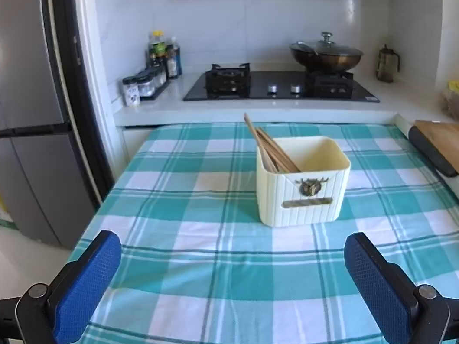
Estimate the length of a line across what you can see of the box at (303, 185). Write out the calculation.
True size: about 17.8 cm
Edges: (301, 136), (305, 224)
Size in pixels = sqrt((305 - 301)^2 + (224 - 136)^2) = 88 px
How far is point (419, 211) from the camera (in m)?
0.482
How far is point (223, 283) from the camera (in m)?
0.394
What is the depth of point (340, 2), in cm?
112.6
